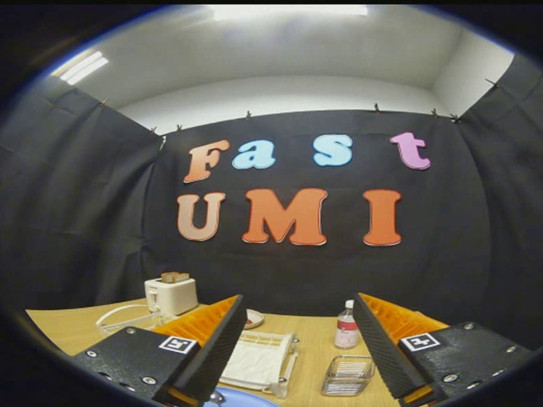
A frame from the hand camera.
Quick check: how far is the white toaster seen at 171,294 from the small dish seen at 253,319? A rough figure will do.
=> Around 29 centimetres.
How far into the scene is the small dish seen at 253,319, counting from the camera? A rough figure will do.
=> Around 66 centimetres.
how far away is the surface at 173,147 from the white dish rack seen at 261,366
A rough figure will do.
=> Around 125 centimetres, point to point.
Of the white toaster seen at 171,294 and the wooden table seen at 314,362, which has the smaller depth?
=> The wooden table is closer to the camera.
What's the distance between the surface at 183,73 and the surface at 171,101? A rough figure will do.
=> My estimate is 34 centimetres.
